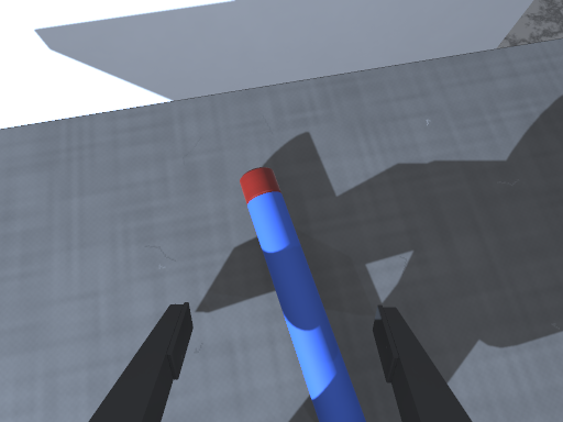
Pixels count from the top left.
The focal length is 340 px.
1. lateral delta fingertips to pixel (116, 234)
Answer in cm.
7.3 centimetres left to line up with pixel (116, 234).
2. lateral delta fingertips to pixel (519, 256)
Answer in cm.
10.1 centimetres right to line up with pixel (519, 256).
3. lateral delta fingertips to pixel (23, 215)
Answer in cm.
11.5 centimetres left to line up with pixel (23, 215).
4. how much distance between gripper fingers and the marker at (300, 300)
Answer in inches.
I estimate 0.4 inches.
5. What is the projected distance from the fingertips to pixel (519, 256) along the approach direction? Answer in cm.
Pixel (519, 256): 2.6 centimetres.
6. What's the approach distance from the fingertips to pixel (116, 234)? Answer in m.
Close to 0.031 metres.
